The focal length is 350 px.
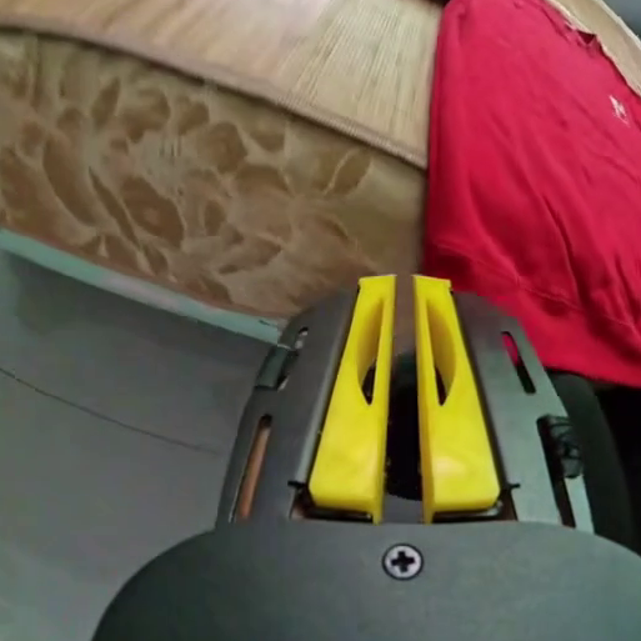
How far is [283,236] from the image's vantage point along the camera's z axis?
244mm

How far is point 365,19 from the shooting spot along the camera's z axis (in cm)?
25.2

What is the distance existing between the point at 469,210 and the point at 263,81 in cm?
17.0

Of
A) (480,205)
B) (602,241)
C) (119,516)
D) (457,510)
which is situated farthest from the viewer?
(119,516)

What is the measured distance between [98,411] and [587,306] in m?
0.80

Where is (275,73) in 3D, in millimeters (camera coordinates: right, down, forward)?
(-39, -168, 209)

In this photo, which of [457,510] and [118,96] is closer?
[457,510]

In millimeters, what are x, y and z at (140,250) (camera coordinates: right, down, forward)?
(-146, -52, 265)

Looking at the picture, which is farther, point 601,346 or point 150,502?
point 150,502

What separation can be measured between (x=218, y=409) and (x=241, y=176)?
567 mm

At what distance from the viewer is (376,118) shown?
22.8 centimetres

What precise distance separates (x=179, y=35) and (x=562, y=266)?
361 mm

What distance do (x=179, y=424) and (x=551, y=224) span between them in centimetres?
69.6

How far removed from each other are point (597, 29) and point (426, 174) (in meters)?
1.09

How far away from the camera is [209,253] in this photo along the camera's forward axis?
25.9 centimetres

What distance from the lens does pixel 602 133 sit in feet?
1.19

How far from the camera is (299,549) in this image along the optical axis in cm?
5.2

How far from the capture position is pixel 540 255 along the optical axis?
0.821 ft

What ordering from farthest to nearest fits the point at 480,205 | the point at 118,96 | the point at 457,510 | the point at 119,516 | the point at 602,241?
the point at 119,516 > the point at 602,241 > the point at 480,205 > the point at 118,96 > the point at 457,510

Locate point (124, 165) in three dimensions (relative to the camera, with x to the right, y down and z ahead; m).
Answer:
(-0.140, -0.100, 0.213)

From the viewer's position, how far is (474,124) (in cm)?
25.1

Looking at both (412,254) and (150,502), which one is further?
(150,502)

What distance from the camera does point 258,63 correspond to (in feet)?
0.68
